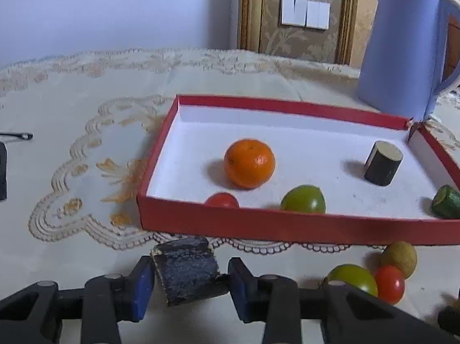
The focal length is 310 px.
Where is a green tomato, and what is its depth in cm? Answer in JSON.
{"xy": [302, 200], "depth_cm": 20.9}
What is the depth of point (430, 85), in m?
0.368
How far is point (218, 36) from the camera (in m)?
0.924
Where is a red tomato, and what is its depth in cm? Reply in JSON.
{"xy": [222, 201], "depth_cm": 21.8}
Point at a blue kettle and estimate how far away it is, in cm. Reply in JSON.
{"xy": [409, 51], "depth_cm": 35.4}
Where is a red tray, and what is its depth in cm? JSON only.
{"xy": [307, 225], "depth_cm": 20.1}
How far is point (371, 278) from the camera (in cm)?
15.9
